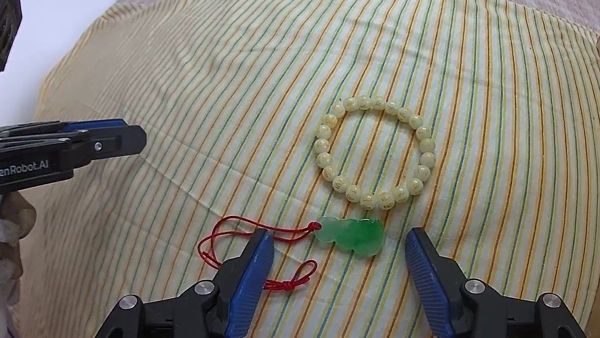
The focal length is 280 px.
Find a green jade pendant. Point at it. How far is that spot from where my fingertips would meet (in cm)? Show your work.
Where the fingertips would meet: at (341, 238), depth ≈ 12.9 cm
Green jade pendant: at (352, 234), depth ≈ 11.7 cm
Ahead = object depth - fingertip depth = 11.7 - 12.9 = -1.2 cm
Right of the fingertips ≈ 0.5 cm
Down from the fingertips ≈ -0.5 cm
Straight-line distance = sqrt(ahead^2 + right^2 + down^2) = sqrt((-1.2)^2 + 0.5^2 + (-0.5)^2) = 1.4 cm
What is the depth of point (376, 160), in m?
0.132
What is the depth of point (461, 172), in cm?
12.4
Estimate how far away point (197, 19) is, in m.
0.214
